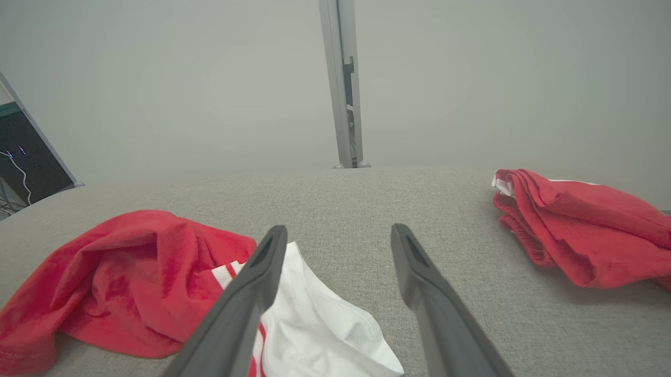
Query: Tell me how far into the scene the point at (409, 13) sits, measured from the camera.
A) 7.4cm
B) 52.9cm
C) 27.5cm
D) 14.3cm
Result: B) 52.9cm
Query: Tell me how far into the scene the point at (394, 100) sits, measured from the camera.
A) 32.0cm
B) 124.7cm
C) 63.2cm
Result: C) 63.2cm
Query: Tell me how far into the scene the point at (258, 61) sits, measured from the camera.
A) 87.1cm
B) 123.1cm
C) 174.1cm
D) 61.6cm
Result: D) 61.6cm
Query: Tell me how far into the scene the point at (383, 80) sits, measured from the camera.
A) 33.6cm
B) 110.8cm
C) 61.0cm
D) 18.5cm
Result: C) 61.0cm
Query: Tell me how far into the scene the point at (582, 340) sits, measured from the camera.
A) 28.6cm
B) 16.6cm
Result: B) 16.6cm
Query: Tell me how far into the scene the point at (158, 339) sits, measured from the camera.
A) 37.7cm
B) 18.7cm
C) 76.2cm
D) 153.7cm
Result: B) 18.7cm
